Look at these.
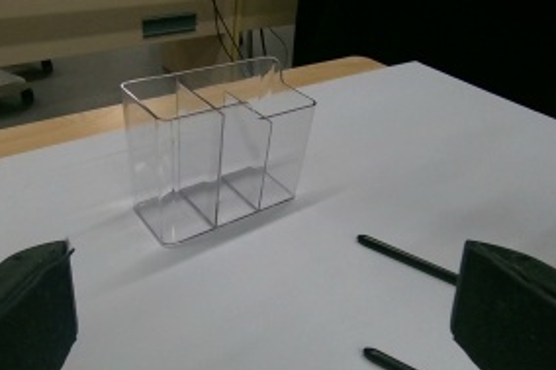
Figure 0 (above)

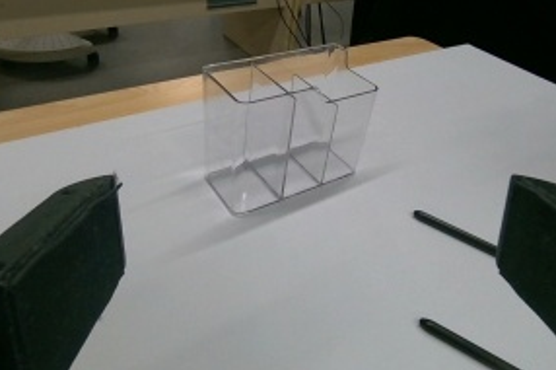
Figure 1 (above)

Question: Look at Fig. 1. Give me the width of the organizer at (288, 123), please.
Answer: 13.4 centimetres

